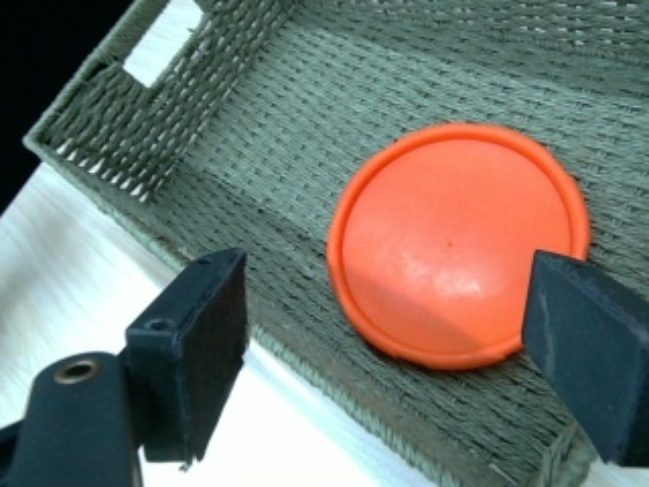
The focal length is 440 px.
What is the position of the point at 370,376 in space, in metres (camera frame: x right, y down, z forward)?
(0.028, 0.081, 0.267)

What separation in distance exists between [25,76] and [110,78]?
0.442 meters

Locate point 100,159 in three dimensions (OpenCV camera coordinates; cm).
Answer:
(-18.2, -6.9, 36.6)

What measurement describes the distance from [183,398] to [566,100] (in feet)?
0.966

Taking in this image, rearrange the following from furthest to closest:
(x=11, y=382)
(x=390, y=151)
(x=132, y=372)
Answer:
(x=11, y=382) > (x=390, y=151) > (x=132, y=372)

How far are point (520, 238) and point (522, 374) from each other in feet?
0.242

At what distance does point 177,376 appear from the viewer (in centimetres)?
6.9

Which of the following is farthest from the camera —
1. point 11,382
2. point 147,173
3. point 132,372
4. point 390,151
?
point 11,382

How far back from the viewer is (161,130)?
39.0 centimetres

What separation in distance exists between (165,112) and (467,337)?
30.9 cm

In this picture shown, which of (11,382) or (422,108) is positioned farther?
(11,382)

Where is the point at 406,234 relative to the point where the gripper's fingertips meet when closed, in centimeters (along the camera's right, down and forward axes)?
(3.7, -1.2, 15.8)

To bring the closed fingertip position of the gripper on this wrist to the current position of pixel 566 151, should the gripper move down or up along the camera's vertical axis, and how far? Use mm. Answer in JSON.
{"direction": "up", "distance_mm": 63}

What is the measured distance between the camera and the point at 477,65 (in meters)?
0.313

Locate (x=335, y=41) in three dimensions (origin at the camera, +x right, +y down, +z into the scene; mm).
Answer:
(10, -179, 390)

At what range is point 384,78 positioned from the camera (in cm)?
35.0

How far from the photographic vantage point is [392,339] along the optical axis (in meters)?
0.248

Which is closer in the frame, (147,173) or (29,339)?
(147,173)

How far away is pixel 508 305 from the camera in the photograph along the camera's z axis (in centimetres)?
23.2

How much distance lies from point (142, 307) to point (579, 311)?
0.367m

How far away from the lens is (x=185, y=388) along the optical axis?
0.229ft

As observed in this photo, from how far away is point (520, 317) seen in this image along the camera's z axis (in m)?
0.227

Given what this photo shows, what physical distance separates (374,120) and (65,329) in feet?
1.116

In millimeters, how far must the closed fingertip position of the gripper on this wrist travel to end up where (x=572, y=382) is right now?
50

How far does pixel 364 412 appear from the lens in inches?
5.71

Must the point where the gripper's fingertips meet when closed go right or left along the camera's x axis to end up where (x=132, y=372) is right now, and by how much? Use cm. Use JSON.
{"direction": "left", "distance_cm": 4.3}

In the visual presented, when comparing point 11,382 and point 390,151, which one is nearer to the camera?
point 390,151
